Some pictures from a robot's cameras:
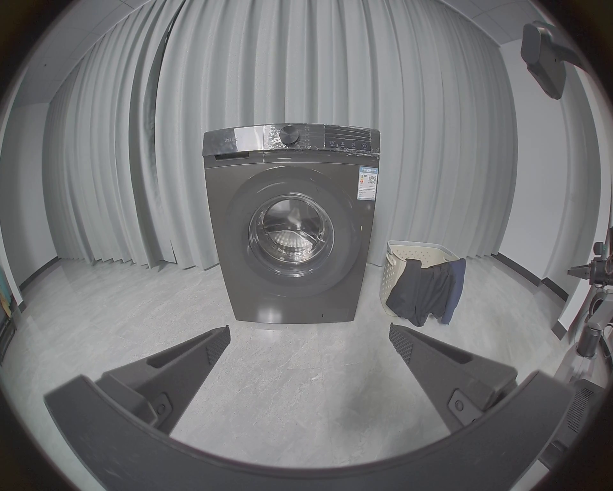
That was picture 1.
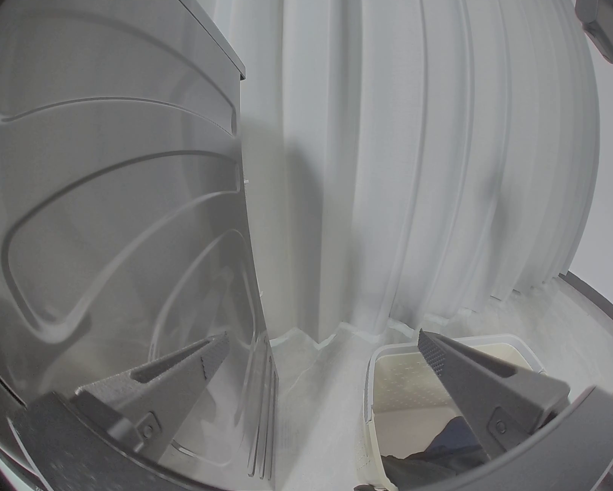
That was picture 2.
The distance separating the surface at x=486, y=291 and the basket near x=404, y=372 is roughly 72.4 cm.
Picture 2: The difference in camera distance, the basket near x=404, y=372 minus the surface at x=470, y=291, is -39.2 cm.
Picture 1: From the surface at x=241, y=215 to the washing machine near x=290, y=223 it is 17.3 cm.
